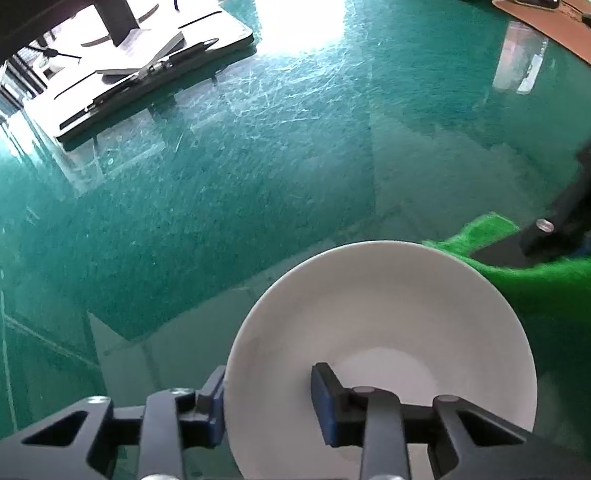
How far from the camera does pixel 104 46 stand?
16.07 inches

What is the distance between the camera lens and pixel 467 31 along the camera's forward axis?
343 mm

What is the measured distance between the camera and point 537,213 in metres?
0.213

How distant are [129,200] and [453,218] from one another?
22.4cm

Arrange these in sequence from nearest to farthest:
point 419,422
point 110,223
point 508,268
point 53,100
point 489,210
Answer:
point 419,422, point 508,268, point 489,210, point 110,223, point 53,100

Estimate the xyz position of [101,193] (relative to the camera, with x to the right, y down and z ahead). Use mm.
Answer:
(-153, -40, 278)

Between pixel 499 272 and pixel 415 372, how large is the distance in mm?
50

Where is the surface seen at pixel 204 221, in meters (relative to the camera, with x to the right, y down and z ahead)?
(-0.058, -0.012, 0.244)

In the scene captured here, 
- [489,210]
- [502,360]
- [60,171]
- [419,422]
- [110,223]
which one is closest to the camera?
[419,422]

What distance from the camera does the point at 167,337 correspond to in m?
0.203

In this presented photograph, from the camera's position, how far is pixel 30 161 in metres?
0.331

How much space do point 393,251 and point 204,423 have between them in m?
0.085

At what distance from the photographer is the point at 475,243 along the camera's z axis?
0.501ft

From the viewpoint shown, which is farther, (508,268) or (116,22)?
(116,22)

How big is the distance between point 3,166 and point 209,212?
0.299 metres

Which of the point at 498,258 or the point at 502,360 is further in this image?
the point at 498,258

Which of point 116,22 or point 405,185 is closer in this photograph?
point 405,185

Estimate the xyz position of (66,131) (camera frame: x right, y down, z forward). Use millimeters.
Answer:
(-225, -115, 326)

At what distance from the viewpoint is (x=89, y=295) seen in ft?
0.744

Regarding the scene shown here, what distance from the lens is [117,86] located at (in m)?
0.334

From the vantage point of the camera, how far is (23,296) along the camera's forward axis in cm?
23.6

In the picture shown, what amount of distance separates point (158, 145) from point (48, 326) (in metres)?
0.165
